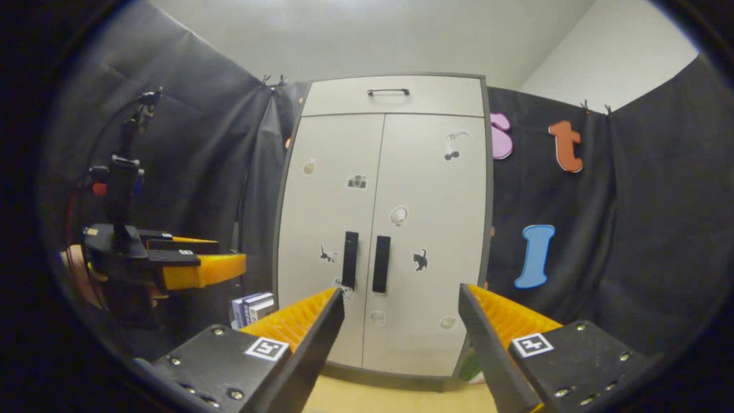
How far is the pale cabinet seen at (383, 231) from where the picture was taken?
50.6 cm.
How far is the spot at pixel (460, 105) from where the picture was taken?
51.6 cm.
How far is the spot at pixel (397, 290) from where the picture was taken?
48.0 cm.
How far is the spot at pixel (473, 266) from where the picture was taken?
45.3 cm.
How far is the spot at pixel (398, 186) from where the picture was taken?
51.5 cm.
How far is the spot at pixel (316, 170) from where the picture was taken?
56.8 cm.
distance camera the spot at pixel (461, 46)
160.5 cm.
